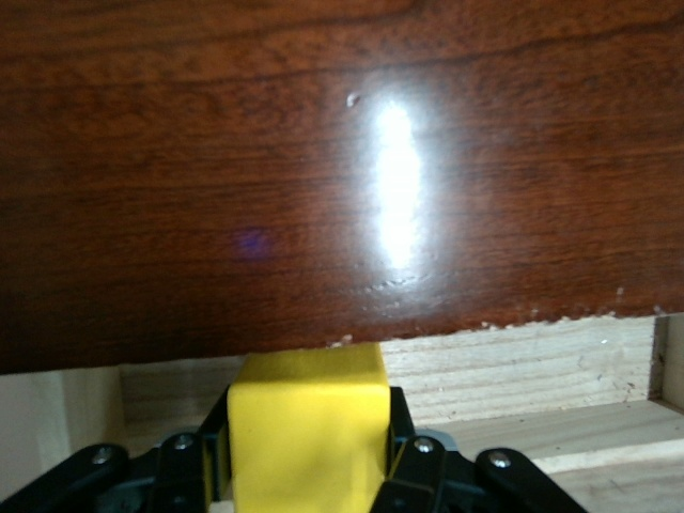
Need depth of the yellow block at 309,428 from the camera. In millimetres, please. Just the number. 130
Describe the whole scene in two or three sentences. A glossy reddish-brown wooden panel with a bright reflection and a chipped lower edge fills the upper part of the view. Below it is a pale, unfinished wooden compartment that looks like the inside of a drawer or box. In front, black gripper fingers sit on both sides of a bright yellow block.
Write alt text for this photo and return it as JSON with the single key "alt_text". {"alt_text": "A yellow block between two black gripper fingers, with a glossy dark brown wooden panel above and a pale wooden compartment behind."}
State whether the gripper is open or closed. The gripper is partly open, with its fingers on either side of a yellow block.
